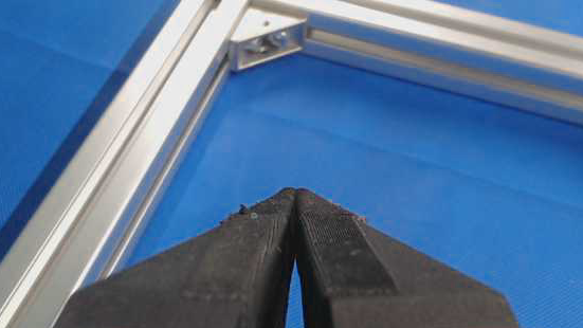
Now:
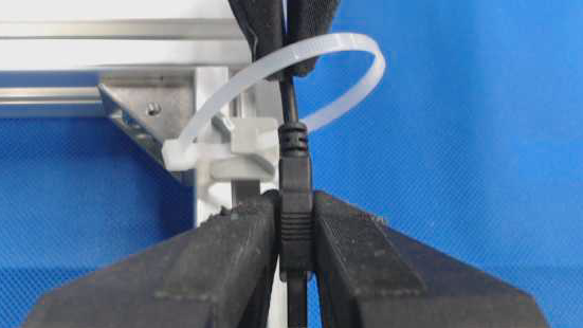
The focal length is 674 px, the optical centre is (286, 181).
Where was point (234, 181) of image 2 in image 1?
out of view
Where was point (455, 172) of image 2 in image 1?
out of view
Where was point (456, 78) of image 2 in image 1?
out of view
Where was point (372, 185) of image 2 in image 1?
out of view
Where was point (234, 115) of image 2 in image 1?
out of view
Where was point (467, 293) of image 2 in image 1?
on the gripper
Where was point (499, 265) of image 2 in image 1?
out of view
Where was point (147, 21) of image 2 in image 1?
out of view
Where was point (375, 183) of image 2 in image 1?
out of view
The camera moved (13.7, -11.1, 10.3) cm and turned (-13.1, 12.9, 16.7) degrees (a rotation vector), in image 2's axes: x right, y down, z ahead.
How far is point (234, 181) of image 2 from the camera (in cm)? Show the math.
Same point in image 1: out of view, so can't triangulate
Estimated depth ~ 19.3 cm
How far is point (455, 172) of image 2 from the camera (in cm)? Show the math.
Same point in image 1: out of view, so can't triangulate
Estimated depth ~ 23.5 cm
